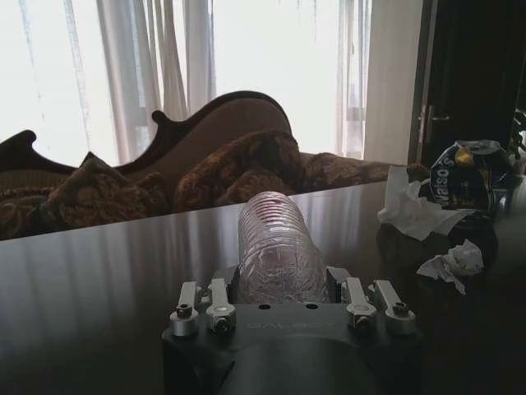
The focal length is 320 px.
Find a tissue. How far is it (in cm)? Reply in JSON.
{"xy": [410, 210], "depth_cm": 37.1}
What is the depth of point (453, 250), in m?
0.27
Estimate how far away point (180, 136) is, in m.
1.65
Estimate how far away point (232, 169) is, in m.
1.52
